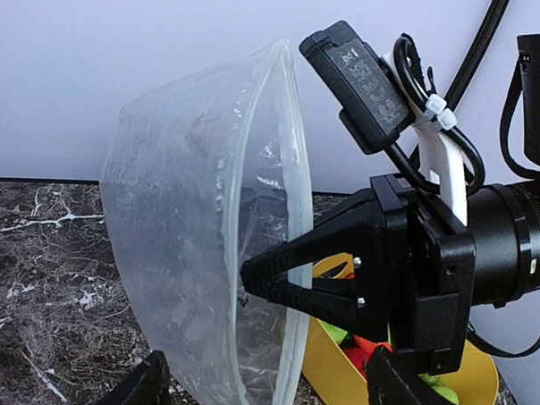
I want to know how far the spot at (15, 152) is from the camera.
43.1 cm
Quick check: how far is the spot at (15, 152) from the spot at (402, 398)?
64.6 cm
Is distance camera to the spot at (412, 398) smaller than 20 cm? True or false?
true
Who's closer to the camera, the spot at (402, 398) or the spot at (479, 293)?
the spot at (402, 398)
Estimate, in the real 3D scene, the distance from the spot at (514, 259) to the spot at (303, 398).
33.7 cm
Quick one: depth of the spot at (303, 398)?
34.2 cm
